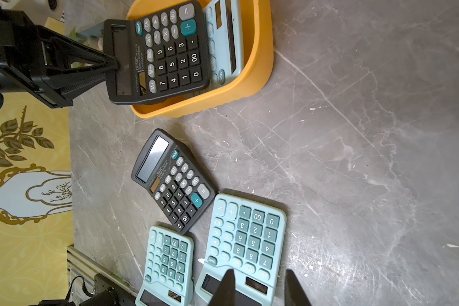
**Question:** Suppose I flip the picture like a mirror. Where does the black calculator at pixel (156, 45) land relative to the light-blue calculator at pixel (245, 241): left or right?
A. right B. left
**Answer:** A

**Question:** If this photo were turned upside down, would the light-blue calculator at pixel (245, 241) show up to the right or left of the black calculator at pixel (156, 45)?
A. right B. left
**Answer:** B

